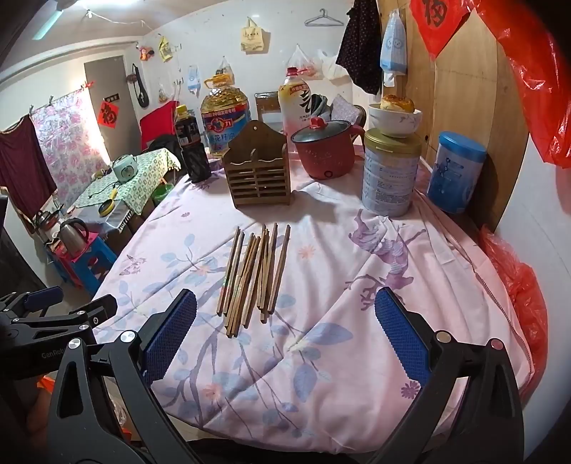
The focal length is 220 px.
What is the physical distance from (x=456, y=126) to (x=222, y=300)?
738 mm

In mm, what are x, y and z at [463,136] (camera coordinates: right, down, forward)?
(441, -228, 377)

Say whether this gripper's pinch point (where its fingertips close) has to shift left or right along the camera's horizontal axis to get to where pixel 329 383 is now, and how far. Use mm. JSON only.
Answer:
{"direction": "right", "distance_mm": 53}

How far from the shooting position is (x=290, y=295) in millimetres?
338

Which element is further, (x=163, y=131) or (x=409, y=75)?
(x=163, y=131)

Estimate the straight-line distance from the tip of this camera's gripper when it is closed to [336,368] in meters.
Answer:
0.19

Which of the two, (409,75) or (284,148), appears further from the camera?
(409,75)

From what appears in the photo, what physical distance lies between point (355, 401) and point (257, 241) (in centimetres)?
33.5

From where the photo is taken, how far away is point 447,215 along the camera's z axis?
1.416 feet

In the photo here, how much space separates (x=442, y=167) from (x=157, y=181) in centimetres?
206.8

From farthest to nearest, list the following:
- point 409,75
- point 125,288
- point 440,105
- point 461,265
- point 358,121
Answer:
1. point 358,121
2. point 409,75
3. point 440,105
4. point 125,288
5. point 461,265

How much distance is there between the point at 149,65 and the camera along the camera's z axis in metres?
1.94

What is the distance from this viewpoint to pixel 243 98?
2.057 feet

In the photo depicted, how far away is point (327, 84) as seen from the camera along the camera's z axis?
2117 millimetres

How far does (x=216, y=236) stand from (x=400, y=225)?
40.3 cm

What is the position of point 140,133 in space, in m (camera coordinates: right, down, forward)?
(-2.183, -1.415, 2.522)

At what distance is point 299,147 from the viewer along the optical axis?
0.54m

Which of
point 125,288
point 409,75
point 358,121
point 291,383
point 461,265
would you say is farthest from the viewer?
point 358,121

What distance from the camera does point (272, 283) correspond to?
14.25 inches

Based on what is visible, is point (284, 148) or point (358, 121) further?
point (358, 121)

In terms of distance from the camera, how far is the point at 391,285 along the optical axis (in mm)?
323

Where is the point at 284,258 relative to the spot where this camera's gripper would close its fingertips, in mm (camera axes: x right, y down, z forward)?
(-3, 19, 271)

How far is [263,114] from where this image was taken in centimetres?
246.1

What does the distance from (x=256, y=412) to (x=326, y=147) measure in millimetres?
545

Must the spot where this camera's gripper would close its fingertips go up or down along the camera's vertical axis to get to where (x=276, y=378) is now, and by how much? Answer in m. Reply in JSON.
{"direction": "down", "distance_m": 0.155}

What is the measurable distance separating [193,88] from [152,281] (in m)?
2.82

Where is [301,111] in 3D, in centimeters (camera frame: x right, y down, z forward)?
(4.8, -36.4, 61.5)
